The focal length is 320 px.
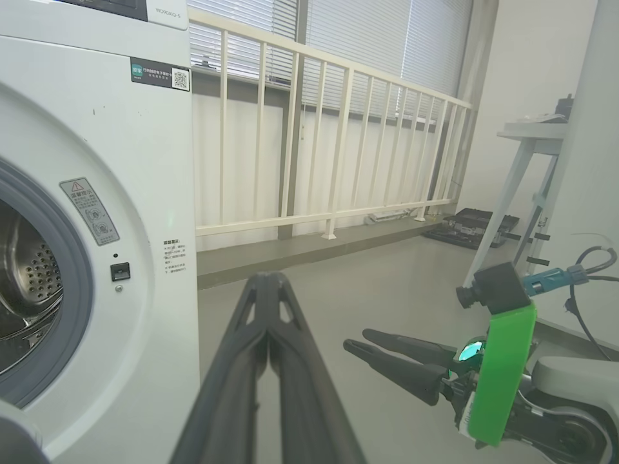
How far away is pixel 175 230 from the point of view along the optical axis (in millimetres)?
372

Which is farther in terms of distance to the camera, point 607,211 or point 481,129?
point 481,129

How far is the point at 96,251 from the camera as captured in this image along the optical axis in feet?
1.089

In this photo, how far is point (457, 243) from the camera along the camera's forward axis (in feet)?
6.917

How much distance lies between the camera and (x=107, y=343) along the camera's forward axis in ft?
1.203

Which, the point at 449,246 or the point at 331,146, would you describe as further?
the point at 449,246

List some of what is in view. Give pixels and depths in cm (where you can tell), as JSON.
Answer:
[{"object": "white table leg", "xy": [509, 194]}, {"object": "cream railing", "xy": [315, 128], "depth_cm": 142.6}]

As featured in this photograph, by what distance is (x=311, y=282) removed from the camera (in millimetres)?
1470

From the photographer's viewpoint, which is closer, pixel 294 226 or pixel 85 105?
pixel 85 105

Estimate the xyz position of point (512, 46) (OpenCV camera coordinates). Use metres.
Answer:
(1.228, -1.127, 1.968)

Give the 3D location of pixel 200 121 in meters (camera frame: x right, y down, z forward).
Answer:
(-0.423, -0.432, 1.186)

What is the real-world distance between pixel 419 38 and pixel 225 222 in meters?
1.449

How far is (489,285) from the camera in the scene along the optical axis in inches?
8.73

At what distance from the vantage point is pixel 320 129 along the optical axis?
1477mm

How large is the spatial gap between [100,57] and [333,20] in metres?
1.340

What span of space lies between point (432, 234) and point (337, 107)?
113.4 centimetres

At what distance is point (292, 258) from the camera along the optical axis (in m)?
1.618

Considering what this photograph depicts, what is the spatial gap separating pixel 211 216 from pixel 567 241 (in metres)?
1.271
